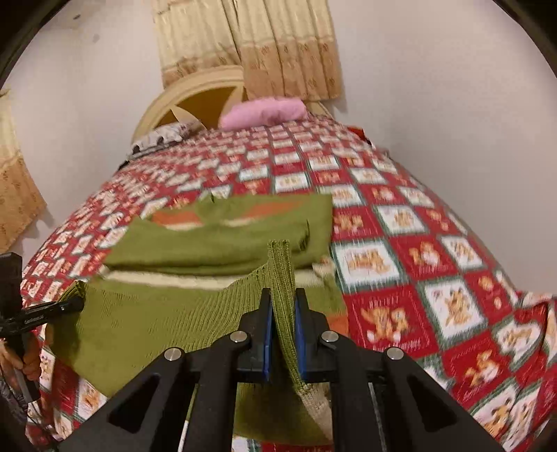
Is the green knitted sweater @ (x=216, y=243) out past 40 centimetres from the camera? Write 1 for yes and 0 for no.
0

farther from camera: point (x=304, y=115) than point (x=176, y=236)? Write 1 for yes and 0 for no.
1

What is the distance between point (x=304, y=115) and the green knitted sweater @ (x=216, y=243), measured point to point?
roughly 114.6 centimetres

